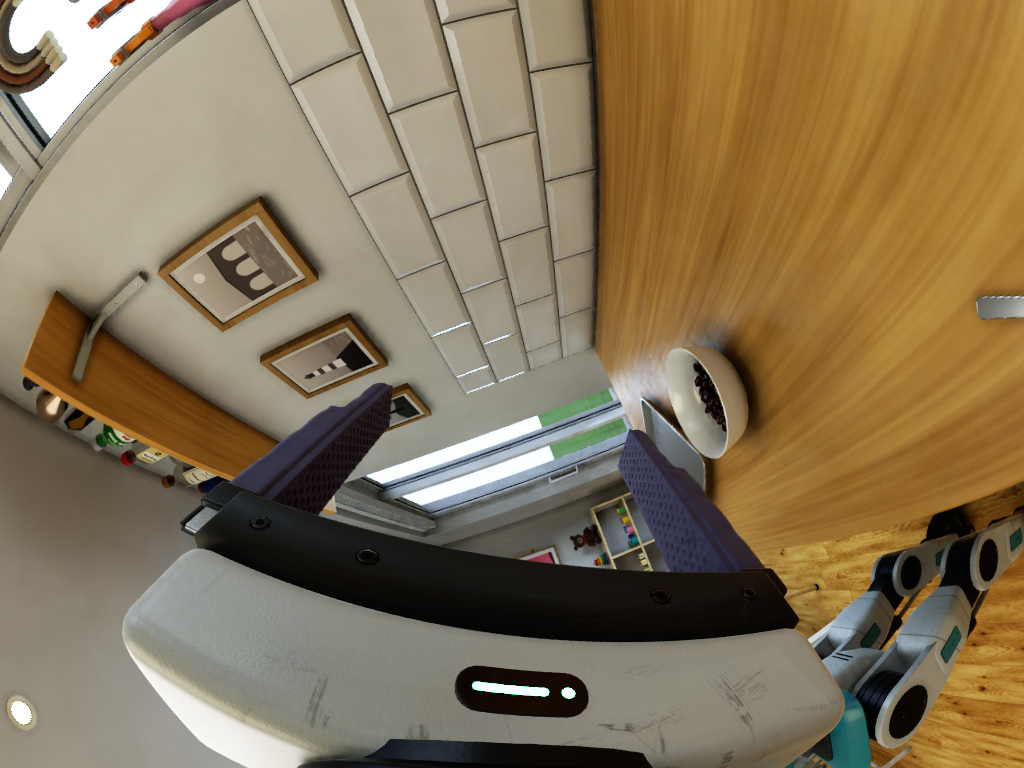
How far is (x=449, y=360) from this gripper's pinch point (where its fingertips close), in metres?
0.76

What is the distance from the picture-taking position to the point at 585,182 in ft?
2.00

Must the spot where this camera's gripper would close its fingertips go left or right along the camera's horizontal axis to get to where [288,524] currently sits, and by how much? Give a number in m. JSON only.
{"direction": "left", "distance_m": 0.044}

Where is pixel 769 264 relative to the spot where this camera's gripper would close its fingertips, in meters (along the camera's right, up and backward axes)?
(0.246, 0.137, -0.096)

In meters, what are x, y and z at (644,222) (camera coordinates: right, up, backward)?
(0.197, 0.240, -0.523)

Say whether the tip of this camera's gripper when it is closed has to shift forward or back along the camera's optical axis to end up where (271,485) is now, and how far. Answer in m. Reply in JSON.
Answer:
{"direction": "back", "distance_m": 0.115}

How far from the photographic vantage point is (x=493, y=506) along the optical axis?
288.6cm

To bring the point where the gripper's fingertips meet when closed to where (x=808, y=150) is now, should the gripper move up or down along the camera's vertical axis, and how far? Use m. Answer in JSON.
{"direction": "up", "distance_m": 0.199}

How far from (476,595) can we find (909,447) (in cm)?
33.4

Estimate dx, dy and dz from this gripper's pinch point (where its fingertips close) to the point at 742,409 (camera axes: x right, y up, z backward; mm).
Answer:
(264, -5, -183)

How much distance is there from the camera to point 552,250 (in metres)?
0.74

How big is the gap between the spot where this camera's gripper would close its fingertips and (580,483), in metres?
2.80

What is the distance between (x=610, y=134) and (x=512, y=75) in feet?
0.56

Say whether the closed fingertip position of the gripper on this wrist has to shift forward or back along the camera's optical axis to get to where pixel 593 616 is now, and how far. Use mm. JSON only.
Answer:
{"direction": "back", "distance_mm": 146}

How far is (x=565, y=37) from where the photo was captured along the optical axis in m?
0.37

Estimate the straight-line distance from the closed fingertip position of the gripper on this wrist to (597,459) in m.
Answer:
2.83

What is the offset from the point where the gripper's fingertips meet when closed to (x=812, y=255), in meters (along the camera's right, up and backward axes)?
(0.249, 0.130, -0.036)

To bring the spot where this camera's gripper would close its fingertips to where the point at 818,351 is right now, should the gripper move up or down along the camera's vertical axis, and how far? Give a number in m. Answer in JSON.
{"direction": "up", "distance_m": 0.053}

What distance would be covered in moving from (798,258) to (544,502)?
2963 millimetres

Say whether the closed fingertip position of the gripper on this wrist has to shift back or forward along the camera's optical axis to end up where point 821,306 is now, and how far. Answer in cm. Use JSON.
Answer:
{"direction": "forward", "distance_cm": 4.7}
